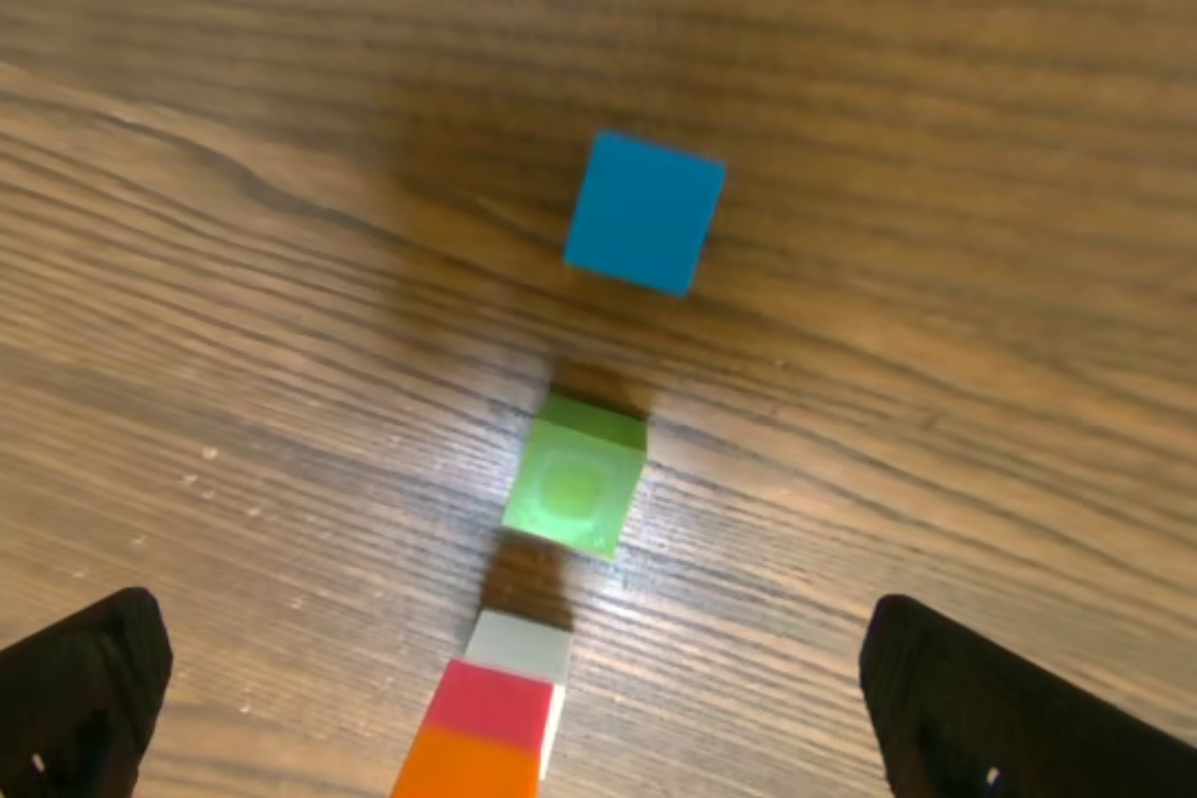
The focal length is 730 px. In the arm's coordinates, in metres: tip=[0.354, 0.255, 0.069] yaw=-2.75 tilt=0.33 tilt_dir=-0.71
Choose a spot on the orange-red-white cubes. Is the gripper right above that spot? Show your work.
Orange-red-white cubes: pixel (493, 706)
Going straight down, the gripper lands at: (558, 495)
Offset right in the picture ≈ -0.012 m
Offset up in the picture ≈ -0.045 m
Picture right, in the arm's axes = (cos(yaw), sin(yaw)) = (cos(-2.75), sin(-2.75)) = (-0.924, -0.382)
Picture up, in the arm's axes = (-sin(yaw), cos(yaw)) = (0.382, -0.924)
Move = offset right * picture right + offset up * picture up = -0.012 * (-0.924, -0.382) + (-0.045) * (0.382, -0.924) = (-0.006, 0.046) m
New position = tip + move = (0.354, 0.255) + (-0.006, 0.046) = (0.348, 0.301) m
Length of the move = sqrt((-0.006)^2 + 0.046^2) = 0.046 m
Lined up (within 0.02 m)? 0.046 >= 0.02, so no
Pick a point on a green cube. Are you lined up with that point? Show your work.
Green cube: pixel (575, 471)
Going straight down, the gripper lands at: (558, 495)
Offset right in the picture ≈ 0.003 m
Offset up in the picture ≈ 0.005 m
Picture right, in the arm's axes = (cos(yaw), sin(yaw)) = (cos(-2.75), sin(-2.75)) = (-0.924, -0.382)
Picture up, in the arm's axes = (-sin(yaw), cos(yaw)) = (0.382, -0.924)
Move = offset right * picture right + offset up * picture up = 0.003 * (-0.924, -0.382) + 0.005 * (0.382, -0.924) = (-0.001, -0.006) m
New position = tip + move = (0.354, 0.255) + (-0.001, -0.006) = (0.353, 0.249) m
Length of the move = sqrt((-0.001)^2 + (-0.006)^2) = 0.006 m
Lined up (within 0.02 m)? 0.006 < 0.02, so yes
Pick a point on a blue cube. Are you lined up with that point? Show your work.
Blue cube: pixel (643, 211)
Going straight down, the gripper lands at: (558, 495)
Offset right in the picture ≈ 0.014 m
Offset up in the picture ≈ 0.060 m
Picture right, in the arm's axes = (cos(yaw), sin(yaw)) = (cos(-2.75), sin(-2.75)) = (-0.924, -0.382)
Picture up, in the arm's axes = (-sin(yaw), cos(yaw)) = (0.382, -0.924)
Move = offset right * picture right + offset up * picture up = 0.014 * (-0.924, -0.382) + 0.060 * (0.382, -0.924) = (0.010, -0.061) m
New position = tip + move = (0.354, 0.255) + (0.010, -0.061) = (0.364, 0.194) m
Length of the move = sqrt(0.010^2 + (-0.061)^2) = 0.062 m
Lined up (within 0.02 m)? 0.062 >= 0.02, so no
